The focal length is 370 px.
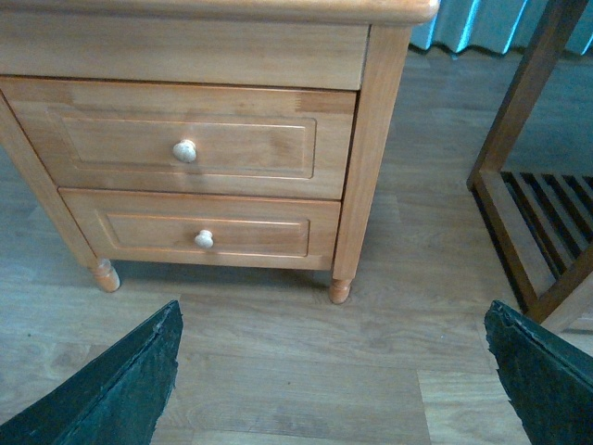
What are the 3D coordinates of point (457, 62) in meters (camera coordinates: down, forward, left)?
(-0.625, 1.390, -0.608)

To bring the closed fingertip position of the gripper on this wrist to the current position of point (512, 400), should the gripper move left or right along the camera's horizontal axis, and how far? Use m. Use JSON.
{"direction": "right", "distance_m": 0.045}

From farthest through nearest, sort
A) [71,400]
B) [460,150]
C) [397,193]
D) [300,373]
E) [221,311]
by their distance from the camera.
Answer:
[460,150] > [397,193] > [221,311] > [300,373] > [71,400]

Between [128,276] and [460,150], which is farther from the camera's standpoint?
[460,150]

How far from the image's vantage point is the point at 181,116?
1.294ft

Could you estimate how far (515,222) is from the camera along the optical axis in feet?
2.37

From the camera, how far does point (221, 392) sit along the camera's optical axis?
54.5cm

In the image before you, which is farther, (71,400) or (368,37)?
(368,37)

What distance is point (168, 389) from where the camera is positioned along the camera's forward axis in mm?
91

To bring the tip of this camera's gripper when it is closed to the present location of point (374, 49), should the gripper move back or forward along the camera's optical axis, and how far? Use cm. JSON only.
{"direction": "forward", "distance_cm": 23.2}

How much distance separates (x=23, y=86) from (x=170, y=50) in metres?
0.17

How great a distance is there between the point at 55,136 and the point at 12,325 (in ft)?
1.28

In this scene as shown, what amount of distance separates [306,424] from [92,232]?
41.4 cm

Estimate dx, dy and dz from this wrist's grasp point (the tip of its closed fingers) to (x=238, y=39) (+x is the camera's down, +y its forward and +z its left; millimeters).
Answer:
(-193, 234, 61)

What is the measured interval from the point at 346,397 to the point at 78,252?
46.8cm

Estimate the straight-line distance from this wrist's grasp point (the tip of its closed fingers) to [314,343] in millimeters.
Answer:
532

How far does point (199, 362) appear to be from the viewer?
0.58m

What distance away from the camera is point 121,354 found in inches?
3.01

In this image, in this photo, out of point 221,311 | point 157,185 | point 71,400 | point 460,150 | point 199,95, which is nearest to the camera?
point 71,400

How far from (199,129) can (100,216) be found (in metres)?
0.22

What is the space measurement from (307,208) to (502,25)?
1351 millimetres

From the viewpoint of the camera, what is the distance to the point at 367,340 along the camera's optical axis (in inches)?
24.03

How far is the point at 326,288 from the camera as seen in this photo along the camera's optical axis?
0.68 meters

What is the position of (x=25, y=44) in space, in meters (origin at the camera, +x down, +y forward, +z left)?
(-0.173, 0.346, 0.258)

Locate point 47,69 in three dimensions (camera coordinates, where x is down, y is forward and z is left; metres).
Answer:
(-0.157, 0.364, 0.249)

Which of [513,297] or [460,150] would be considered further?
[460,150]

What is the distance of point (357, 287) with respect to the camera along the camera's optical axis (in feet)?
2.23
